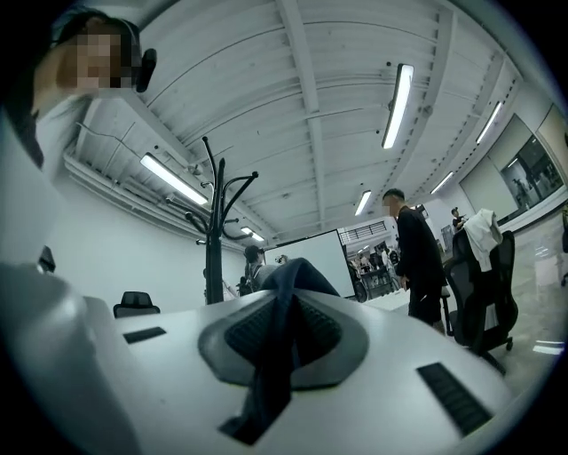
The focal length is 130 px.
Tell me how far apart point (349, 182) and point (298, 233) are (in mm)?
2324

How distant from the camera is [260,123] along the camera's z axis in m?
1.469

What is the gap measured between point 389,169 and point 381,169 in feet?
0.861

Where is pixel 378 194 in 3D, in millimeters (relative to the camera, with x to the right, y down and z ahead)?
(2838, -903, 3516)

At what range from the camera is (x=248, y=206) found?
3129mm

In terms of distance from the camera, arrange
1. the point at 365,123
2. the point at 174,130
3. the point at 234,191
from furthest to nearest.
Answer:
the point at 234,191
the point at 365,123
the point at 174,130

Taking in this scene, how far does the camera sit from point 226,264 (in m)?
4.015

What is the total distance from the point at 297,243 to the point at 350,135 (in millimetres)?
1888

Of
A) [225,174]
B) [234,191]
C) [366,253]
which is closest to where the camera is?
[225,174]

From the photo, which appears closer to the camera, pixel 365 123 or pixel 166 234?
pixel 365 123

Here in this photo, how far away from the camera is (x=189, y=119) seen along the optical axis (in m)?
1.162

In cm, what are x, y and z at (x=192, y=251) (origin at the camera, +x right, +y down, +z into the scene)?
(-233.1, 70.3, 297.8)

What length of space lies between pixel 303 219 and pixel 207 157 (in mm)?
3336

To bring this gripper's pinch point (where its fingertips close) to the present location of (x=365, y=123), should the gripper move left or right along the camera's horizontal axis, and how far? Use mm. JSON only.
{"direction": "right", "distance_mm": 1216}

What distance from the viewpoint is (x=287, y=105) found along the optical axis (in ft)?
4.250

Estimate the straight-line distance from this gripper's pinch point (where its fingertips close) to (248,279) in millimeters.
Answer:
1259

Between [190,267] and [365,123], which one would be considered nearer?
[365,123]

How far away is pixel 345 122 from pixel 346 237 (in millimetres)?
3713

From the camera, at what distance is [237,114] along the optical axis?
4.222ft

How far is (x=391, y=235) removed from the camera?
418.4 cm

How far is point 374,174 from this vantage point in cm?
269.0

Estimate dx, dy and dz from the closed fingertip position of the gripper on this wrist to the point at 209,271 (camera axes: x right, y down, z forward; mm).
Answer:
(-221, 92, 262)

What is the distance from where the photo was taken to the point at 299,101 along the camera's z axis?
1.267 meters

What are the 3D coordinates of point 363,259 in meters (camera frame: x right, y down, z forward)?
(2.942, 1.330, 4.489)

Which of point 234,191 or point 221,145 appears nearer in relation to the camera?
point 221,145

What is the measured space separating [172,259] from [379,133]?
466.9 cm

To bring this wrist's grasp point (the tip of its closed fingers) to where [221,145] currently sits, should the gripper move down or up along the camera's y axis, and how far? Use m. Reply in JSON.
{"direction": "up", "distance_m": 1.157}
